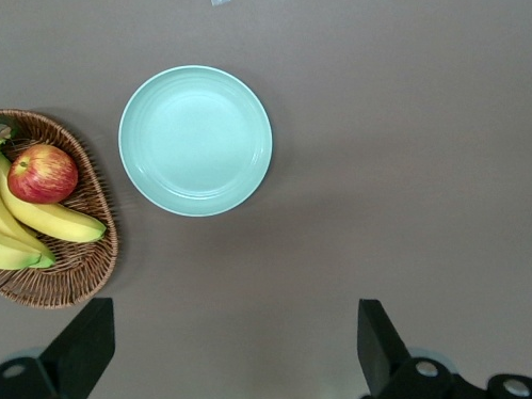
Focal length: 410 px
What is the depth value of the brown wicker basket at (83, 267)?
57.1 cm
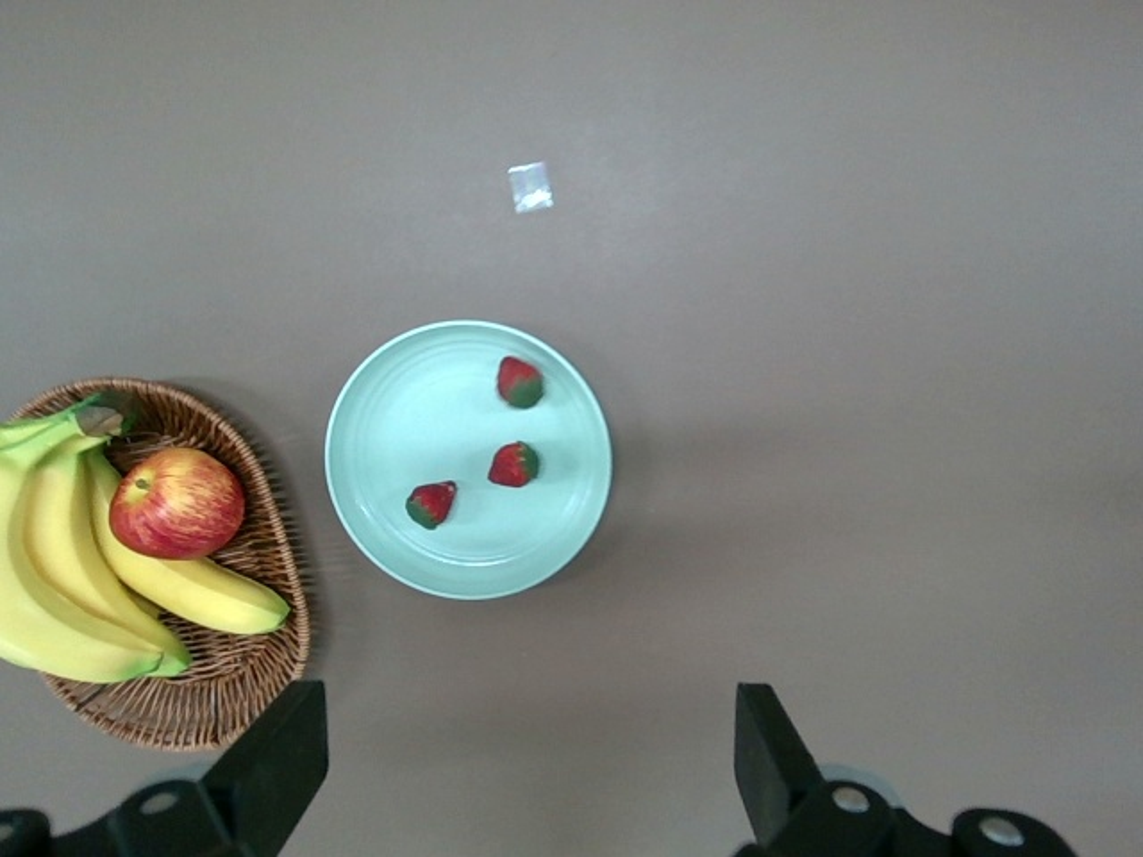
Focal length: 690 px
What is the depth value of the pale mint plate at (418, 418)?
48.8 cm
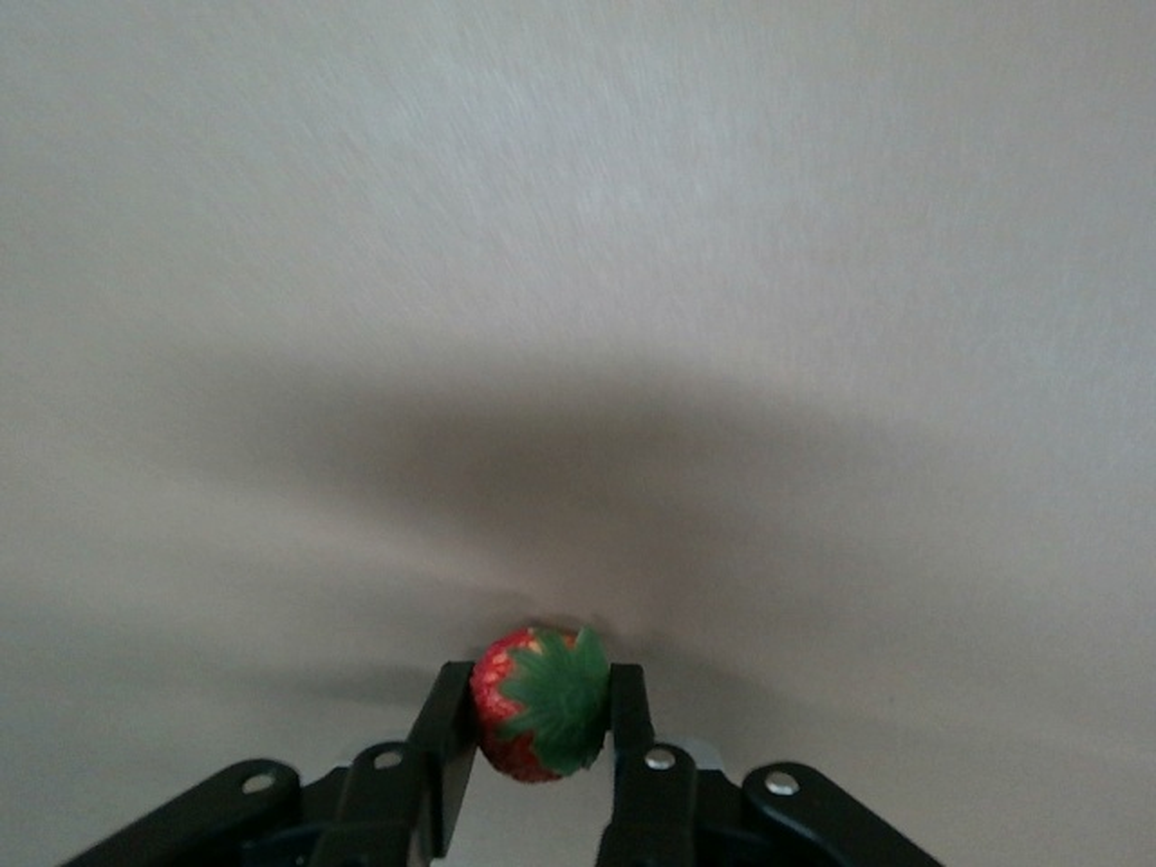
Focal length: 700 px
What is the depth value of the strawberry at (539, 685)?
14.0 cm
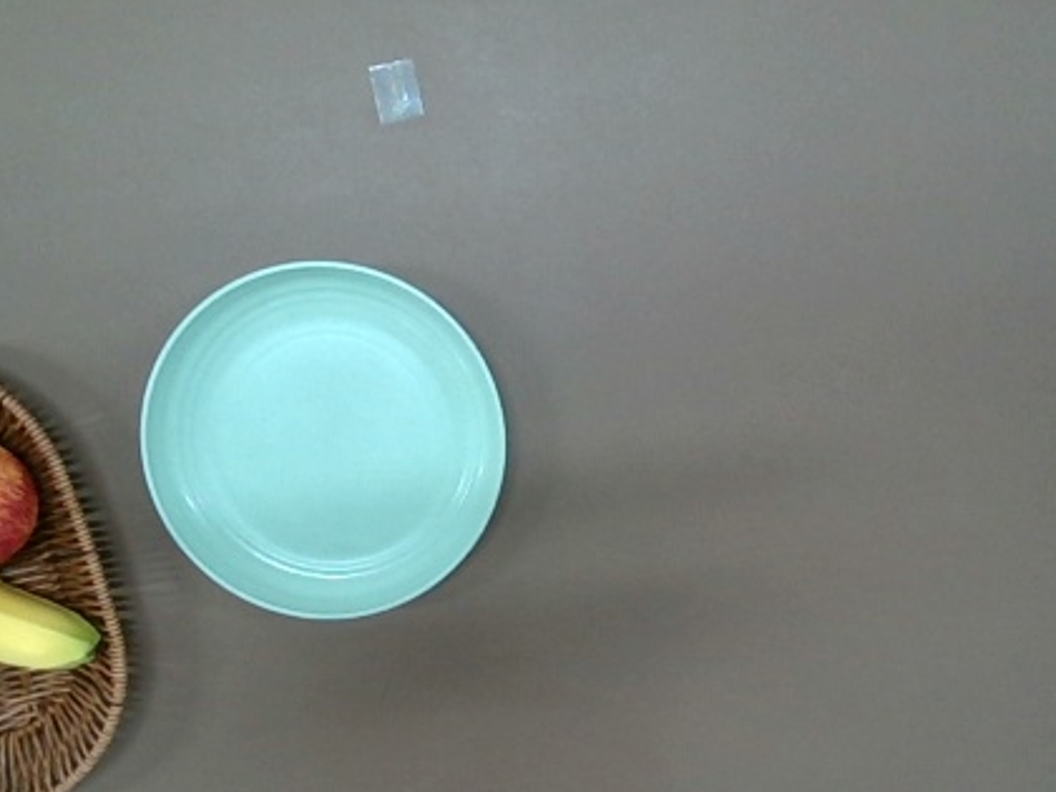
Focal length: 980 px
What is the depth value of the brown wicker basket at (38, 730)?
56.3 cm
